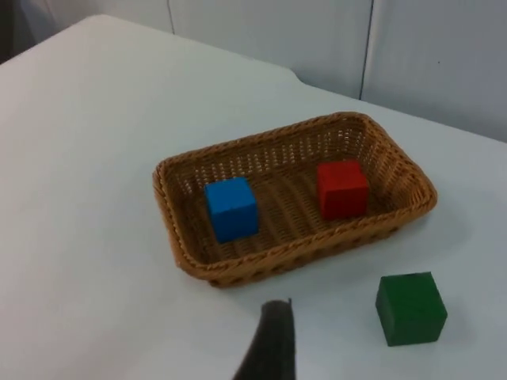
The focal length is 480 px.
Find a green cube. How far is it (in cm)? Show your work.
Position in the image: (411, 307)
Edge pixels: (408, 274), (414, 343)
Size in the image = √((414 − 408)² + (343 − 274)²) = 69 px
Real size ≈ 6.6 cm
Distance = focal length × real size / size in the image = 480 × 6.6 / 69 = 45.9 cm
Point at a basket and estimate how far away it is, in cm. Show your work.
Position in the image: (170, 229)
Edge pixels: (169, 233), (409, 157)
Size in the image = √((409 − 169)² + (233 − 157)²) = 252 px
Real size ≈ 28.7 cm
Distance = focal length × real size / size in the image = 480 × 28.7 / 252 = 54.7 cm
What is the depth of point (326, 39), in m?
0.756
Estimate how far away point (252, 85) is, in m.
0.805
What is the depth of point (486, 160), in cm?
64.8
